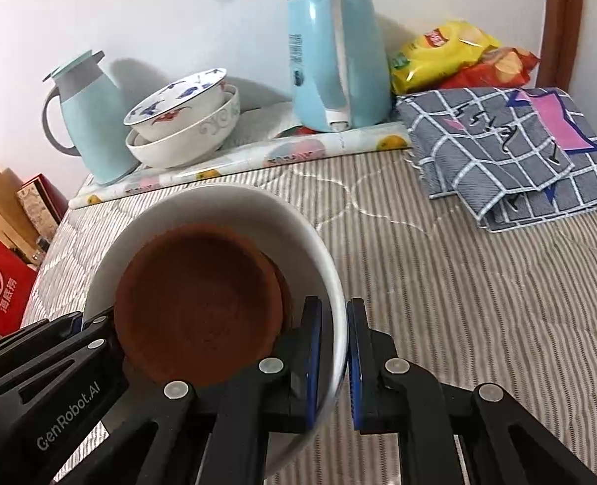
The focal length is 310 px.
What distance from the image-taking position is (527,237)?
0.806ft

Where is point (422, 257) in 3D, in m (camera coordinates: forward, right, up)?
(0.267, 0.115, -0.015)

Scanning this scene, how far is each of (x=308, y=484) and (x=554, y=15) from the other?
0.746 m

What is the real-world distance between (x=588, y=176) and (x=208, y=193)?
393mm

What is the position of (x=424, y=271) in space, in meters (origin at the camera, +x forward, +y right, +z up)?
(0.258, 0.113, -0.027)

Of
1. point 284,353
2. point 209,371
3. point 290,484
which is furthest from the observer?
point 290,484

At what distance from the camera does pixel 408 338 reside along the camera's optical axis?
8.92 inches

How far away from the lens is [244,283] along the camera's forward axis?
0.422ft

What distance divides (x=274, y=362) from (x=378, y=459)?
0.168 meters

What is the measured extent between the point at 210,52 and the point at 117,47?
0.650ft

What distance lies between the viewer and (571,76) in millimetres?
333

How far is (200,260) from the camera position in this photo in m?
0.132

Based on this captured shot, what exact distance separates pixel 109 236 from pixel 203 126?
8.56 inches

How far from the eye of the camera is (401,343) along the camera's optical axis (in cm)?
22.6

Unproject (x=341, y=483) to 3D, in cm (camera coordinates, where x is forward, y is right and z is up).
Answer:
(17.1, 2.5, -17.7)

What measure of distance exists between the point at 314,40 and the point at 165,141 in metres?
0.226

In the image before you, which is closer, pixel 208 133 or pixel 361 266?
pixel 361 266

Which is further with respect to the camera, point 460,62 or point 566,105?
point 460,62

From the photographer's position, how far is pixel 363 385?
72mm

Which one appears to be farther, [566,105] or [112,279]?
[566,105]

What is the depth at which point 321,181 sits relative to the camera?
1.177 feet

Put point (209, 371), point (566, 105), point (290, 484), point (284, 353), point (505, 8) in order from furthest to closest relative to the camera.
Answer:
point (505, 8)
point (566, 105)
point (290, 484)
point (209, 371)
point (284, 353)

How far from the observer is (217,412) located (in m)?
0.068
